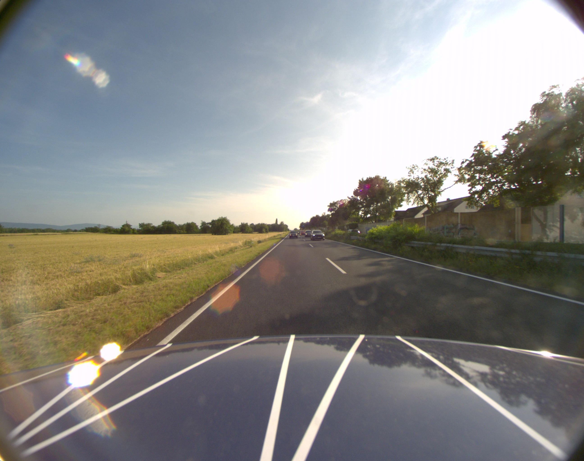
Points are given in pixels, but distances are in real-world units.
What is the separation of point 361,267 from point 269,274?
3.98 metres

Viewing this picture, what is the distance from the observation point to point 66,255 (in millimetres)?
18852

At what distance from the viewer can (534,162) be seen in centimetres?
1817

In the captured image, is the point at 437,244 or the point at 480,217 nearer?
the point at 437,244

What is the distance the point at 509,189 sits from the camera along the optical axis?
21060mm

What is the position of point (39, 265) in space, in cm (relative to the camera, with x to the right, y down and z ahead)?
(-1542, 202, 1250)

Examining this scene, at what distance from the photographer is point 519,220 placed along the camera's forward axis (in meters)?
17.6

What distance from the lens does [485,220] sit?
20.7m

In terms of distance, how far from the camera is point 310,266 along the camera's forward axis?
9390 millimetres

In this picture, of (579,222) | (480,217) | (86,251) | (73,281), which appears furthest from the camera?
(579,222)

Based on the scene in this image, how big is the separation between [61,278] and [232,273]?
772 centimetres

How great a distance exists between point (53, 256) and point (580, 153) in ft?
142

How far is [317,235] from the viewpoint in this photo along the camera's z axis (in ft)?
106

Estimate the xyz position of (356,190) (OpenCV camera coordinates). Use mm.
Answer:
(18707, -12570, 60981)

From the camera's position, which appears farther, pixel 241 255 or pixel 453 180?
pixel 453 180

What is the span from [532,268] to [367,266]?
4.81 metres

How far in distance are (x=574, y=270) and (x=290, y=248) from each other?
1564 centimetres

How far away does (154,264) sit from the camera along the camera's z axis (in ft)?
40.6

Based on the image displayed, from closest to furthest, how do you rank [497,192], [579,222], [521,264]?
[521,264]
[497,192]
[579,222]

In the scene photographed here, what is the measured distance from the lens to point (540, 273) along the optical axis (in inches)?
222

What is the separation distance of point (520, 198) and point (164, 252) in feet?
114

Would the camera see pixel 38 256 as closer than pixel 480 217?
Yes

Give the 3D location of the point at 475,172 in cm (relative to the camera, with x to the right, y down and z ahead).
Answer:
(2242, -732, 2515)
